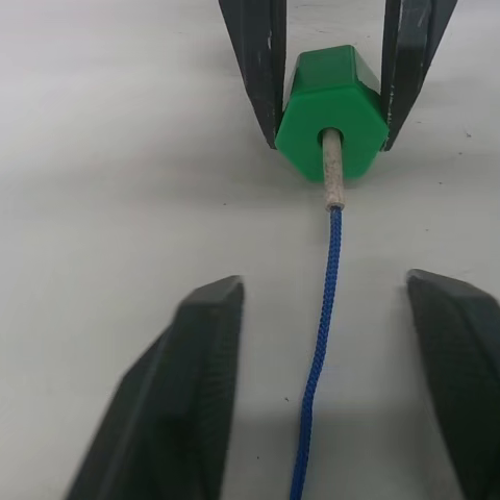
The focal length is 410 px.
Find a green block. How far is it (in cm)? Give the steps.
Location: (334, 96)
Edges: (289, 101), (386, 128)
Apparent size = √((386 - 289)² + (128 - 101)²) = 101 px
True size ≈ 2.6 cm
Depth = focal length × true size / apparent size = 410 × 2.6 / 101 = 10.6 cm
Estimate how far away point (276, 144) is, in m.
0.11
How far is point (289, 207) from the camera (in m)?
0.12
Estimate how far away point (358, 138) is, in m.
0.11
